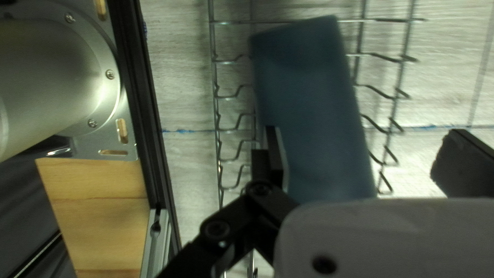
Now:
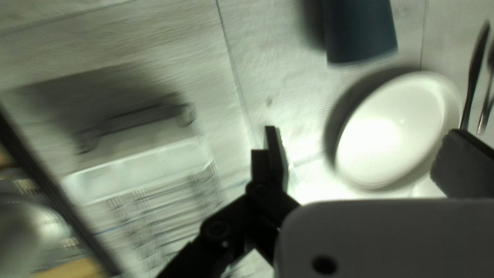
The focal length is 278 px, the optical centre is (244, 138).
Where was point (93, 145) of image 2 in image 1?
out of view
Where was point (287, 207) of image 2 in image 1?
on the gripper
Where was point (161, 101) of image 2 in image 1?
out of view
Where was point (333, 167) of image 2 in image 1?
out of view
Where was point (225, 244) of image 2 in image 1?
on the gripper
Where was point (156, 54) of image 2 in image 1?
out of view
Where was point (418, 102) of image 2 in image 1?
out of view
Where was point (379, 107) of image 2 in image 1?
out of view
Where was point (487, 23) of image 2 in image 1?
out of view
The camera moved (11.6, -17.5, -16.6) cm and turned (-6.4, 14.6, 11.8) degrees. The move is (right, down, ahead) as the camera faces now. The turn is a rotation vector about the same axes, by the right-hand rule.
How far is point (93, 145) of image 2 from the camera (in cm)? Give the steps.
In image 1: out of view, so can't triangulate
Depth by eye ≈ 35.3 cm
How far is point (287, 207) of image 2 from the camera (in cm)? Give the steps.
In image 1: it moves with the camera, so can't triangulate
Depth by eye ≈ 9.7 cm
